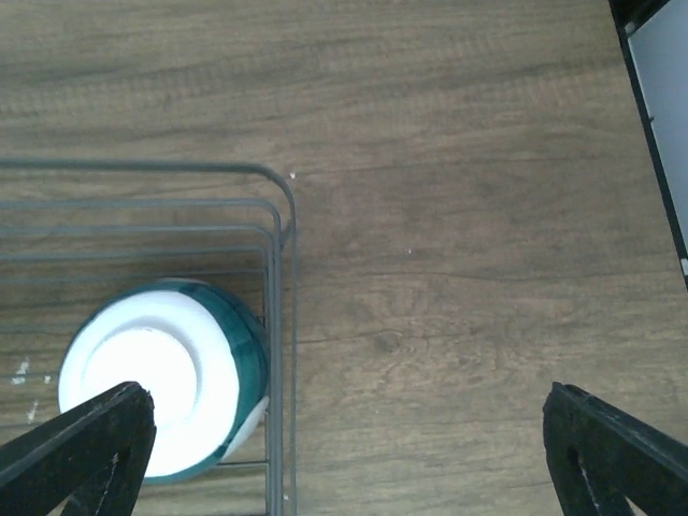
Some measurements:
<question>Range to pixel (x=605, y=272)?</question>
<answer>Pixel (x=605, y=272) lies at roughly 32.7 cm from the camera.</answer>
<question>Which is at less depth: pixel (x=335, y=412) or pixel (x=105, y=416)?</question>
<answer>Looking at pixel (x=335, y=412) and pixel (x=105, y=416), the camera sits closer to pixel (x=105, y=416).</answer>
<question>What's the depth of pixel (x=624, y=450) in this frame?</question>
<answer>Looking through the camera, pixel (x=624, y=450) is about 6.8 cm away.</answer>
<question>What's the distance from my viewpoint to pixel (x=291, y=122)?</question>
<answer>The distance between the camera and pixel (x=291, y=122) comes out to 32.6 cm.</answer>
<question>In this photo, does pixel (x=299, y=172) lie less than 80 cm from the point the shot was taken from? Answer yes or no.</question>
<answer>yes</answer>
